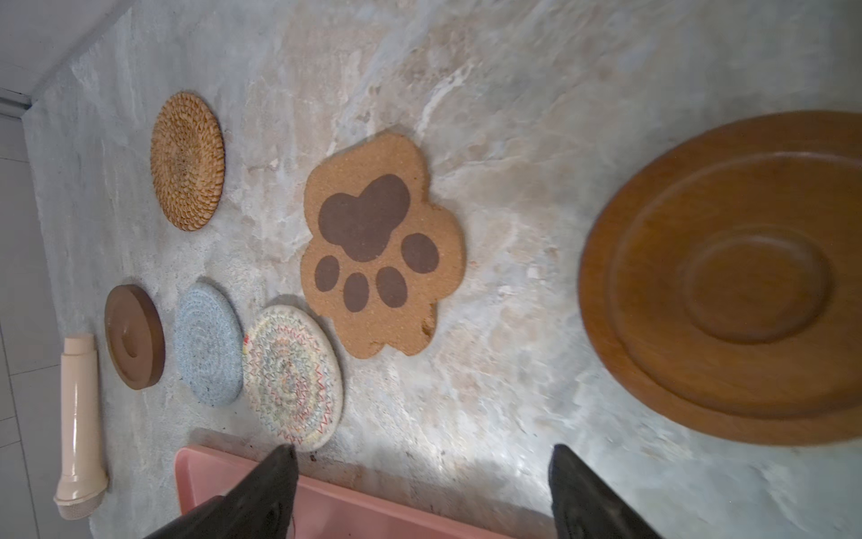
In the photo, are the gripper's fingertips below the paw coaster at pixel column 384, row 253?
yes
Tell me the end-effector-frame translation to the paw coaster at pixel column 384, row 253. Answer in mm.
left 16 mm, up 24 mm and forward 111 mm
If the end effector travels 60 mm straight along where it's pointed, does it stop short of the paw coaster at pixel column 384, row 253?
yes
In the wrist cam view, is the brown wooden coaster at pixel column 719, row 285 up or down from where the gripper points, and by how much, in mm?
up 37 mm
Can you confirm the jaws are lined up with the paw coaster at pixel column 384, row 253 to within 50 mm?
yes
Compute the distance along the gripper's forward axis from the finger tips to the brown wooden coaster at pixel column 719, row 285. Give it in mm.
about 42 mm
